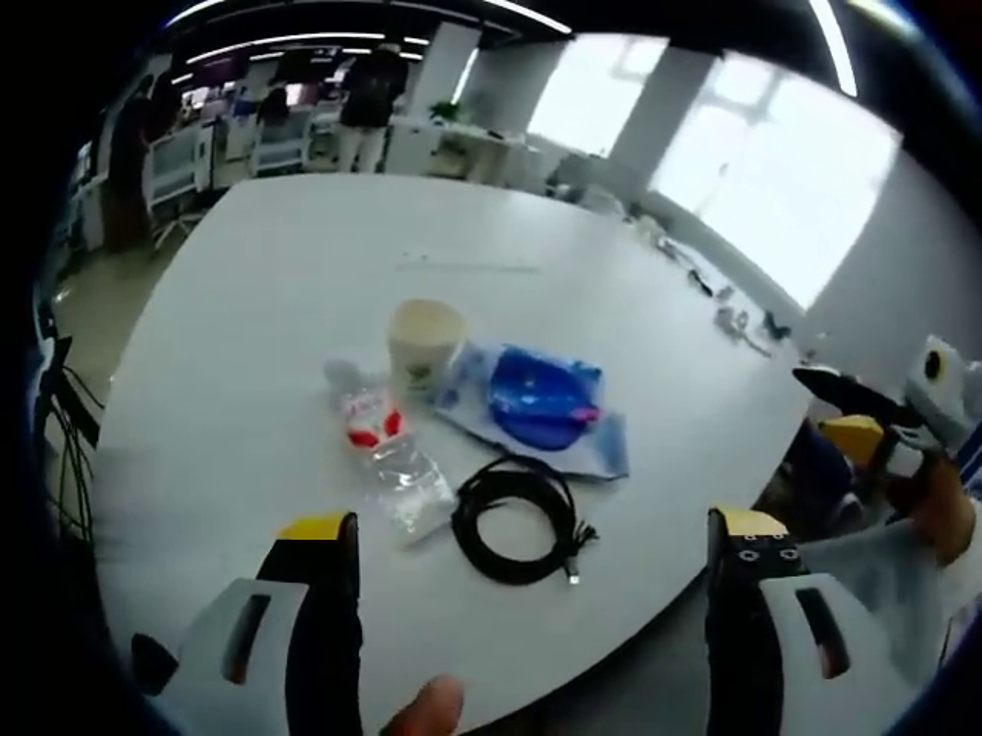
camera to the paper cup distance pls 301 millimetres
Estimate the actual length of the paper cup. 95 millimetres
How wide does the hand have to open to take the paper cup? 63 millimetres
